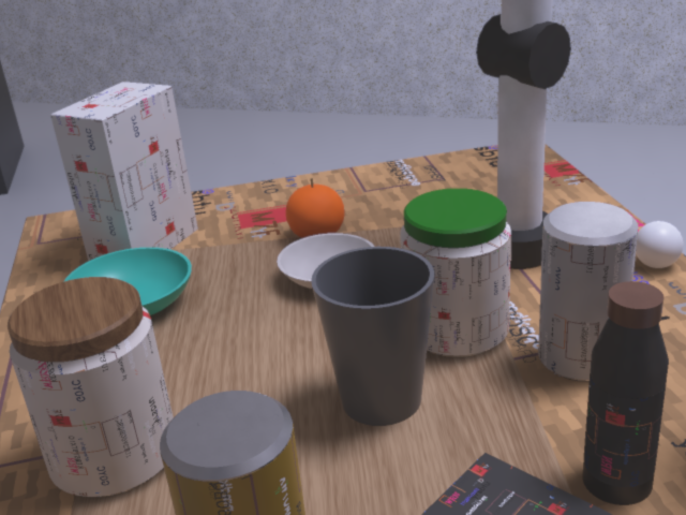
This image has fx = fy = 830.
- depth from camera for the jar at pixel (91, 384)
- ~20.1 inches
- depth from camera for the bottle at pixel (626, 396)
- ~18.5 inches
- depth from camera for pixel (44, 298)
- ~21.4 inches
